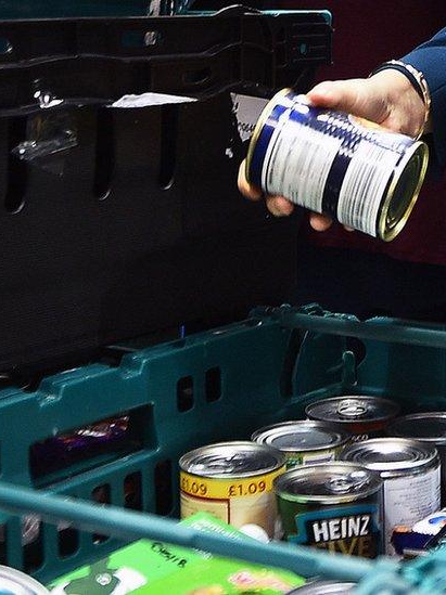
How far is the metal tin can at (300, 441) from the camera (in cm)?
203.6
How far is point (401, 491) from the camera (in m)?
1.939
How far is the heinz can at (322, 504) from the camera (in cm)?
186.9
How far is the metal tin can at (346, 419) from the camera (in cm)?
209.2
